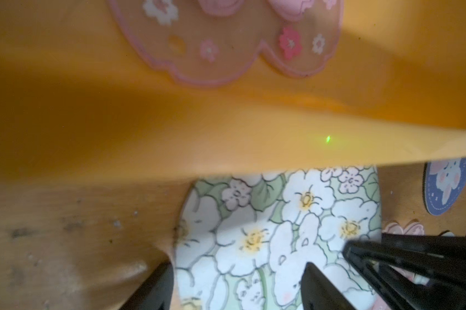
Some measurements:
Tell me the name of whichever is farther from the gripper's fingertips, the floral coaster at (260, 224) or the purple coaster at (448, 172).
Answer: The purple coaster.
Getting the purple coaster at (448, 172) to the pink blossom coaster at (203, 40) means moving it which way on screen, right or left?
Answer: Left.
Using the purple coaster at (448, 172) as the baseline, is the pink blossom coaster at (203, 40) closer to the camera or farther from it?
Answer: Closer.
Answer up or down. In the frame, which way is the pink blossom coaster at (203, 40) from the purple coaster at (448, 172)?
Answer: Up.
